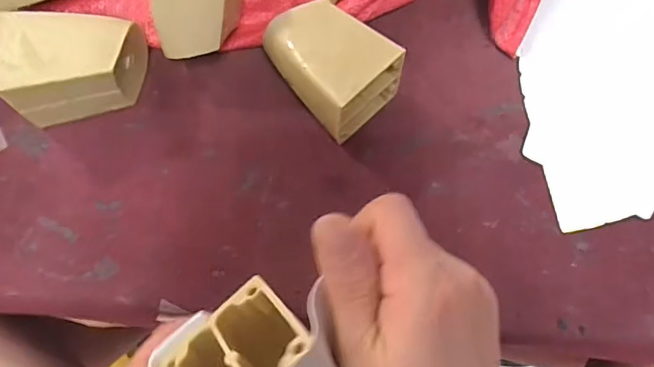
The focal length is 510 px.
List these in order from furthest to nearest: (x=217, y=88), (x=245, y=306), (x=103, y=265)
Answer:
(x=217, y=88), (x=103, y=265), (x=245, y=306)

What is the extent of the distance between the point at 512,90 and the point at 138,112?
25.3 cm

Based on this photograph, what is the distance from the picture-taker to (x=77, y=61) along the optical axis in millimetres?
297

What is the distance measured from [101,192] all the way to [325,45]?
0.555ft

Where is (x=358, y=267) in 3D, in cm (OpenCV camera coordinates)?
(1.2, 3.1, 19.1)

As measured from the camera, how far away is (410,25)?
0.36 m

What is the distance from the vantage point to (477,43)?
358 mm

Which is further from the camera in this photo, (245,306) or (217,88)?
(217,88)

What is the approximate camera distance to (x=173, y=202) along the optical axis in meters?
0.33

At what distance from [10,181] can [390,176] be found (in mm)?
246

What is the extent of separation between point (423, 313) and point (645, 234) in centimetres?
22.4

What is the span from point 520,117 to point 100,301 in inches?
11.59

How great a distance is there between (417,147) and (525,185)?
0.244 ft

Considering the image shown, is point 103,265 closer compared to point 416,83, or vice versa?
point 103,265

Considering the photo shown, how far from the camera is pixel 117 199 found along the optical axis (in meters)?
0.33

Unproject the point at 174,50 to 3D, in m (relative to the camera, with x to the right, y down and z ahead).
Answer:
(-0.095, -0.083, 0.318)

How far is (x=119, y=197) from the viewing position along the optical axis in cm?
32.7

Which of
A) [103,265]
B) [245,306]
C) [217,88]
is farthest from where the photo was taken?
[217,88]

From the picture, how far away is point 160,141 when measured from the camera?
33.7cm

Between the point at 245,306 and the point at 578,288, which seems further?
the point at 578,288

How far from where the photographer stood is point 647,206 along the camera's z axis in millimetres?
332

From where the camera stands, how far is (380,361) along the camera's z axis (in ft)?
0.62

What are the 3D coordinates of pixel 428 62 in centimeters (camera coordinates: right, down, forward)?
(7.0, -8.4, 35.6)
